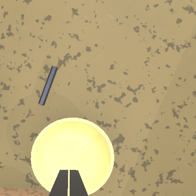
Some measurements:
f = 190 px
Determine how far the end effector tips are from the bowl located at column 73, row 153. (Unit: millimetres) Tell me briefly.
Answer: 57mm from the fingertips.
